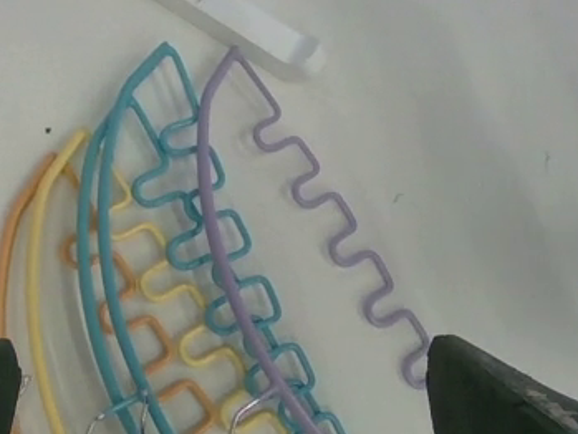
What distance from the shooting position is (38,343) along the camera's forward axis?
1.314 ft

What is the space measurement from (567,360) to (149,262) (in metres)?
0.30

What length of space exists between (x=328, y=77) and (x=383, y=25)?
0.07 m

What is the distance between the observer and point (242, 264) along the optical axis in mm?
470

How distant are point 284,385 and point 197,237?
0.11m

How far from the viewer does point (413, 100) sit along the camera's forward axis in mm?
559

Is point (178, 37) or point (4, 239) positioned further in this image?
point (178, 37)

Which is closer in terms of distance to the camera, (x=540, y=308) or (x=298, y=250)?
(x=298, y=250)

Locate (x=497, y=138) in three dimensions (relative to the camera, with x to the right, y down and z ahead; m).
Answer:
(0.159, -0.060, 0.570)

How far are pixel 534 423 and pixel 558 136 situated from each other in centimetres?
53.1

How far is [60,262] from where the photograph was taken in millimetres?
434

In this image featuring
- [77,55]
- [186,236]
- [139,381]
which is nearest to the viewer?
[139,381]

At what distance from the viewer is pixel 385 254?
1.658 ft

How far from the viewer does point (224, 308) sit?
455mm

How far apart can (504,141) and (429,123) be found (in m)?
0.06

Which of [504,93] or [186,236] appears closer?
[186,236]

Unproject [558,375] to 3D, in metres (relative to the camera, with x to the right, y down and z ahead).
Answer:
(0.188, 0.112, 0.513)

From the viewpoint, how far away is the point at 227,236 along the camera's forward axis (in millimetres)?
474

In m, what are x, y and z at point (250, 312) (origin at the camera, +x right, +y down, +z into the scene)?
(-0.025, 0.062, 0.459)

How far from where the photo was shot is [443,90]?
0.57 metres

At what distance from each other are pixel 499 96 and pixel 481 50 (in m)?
0.04

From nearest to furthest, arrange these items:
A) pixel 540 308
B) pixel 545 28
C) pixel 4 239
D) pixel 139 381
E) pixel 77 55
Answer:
1. pixel 139 381
2. pixel 4 239
3. pixel 77 55
4. pixel 540 308
5. pixel 545 28

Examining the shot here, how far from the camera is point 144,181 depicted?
0.47 metres
